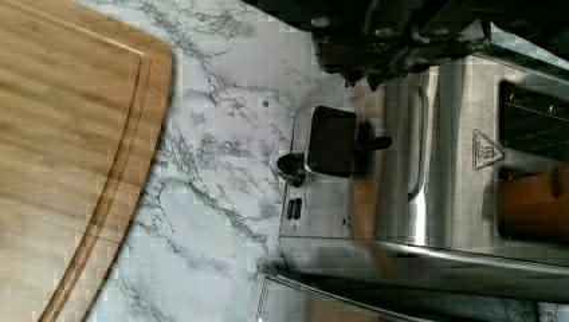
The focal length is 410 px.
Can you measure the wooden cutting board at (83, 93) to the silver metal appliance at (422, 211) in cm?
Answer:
26.1
